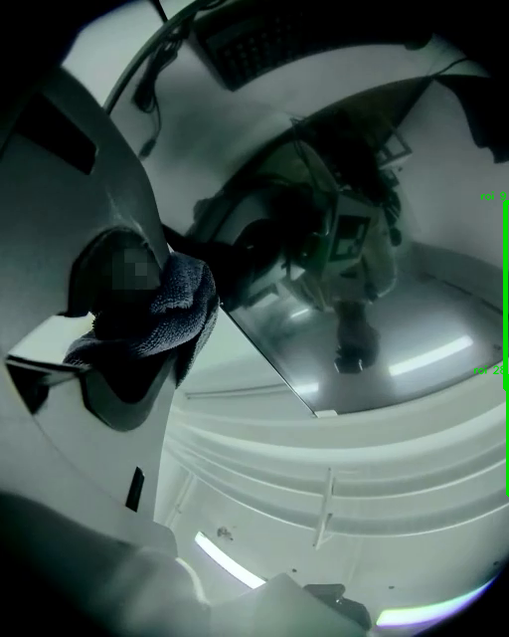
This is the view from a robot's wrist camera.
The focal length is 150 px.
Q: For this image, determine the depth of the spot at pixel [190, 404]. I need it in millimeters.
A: It's 1563 millimetres away.
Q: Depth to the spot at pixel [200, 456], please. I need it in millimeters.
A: Around 1141 millimetres.
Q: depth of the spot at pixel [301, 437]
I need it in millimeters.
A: Estimated at 786 millimetres.
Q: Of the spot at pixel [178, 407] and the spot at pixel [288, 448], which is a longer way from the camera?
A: The more distant is the spot at pixel [178, 407].
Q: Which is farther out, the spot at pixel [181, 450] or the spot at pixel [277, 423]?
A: I'd go with the spot at pixel [181, 450].
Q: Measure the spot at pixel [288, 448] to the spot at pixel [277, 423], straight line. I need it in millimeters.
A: Around 212 millimetres.
